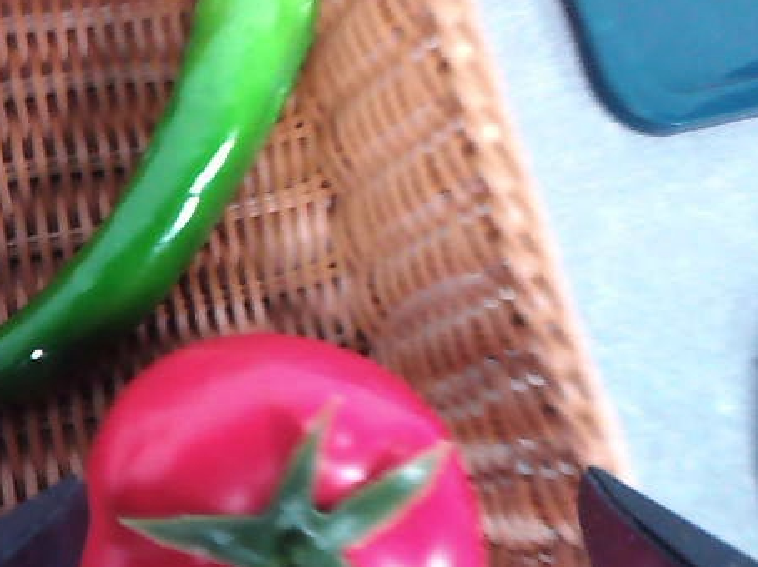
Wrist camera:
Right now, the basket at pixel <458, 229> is 3.2 inches from the gripper tips.
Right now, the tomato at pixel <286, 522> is 0.5 inches from the gripper tips.
